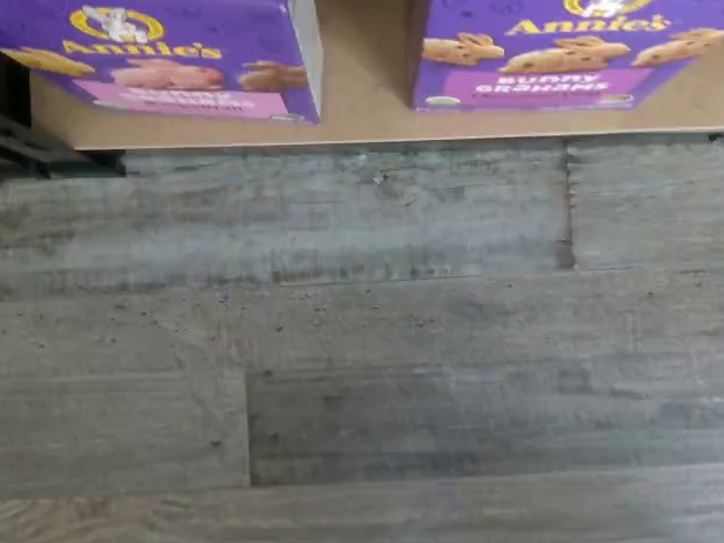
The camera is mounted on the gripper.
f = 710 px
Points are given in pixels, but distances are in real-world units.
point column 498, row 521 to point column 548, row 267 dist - 184 millimetres
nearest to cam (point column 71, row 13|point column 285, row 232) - Point column 71, row 13
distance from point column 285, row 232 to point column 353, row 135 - 101 millimetres
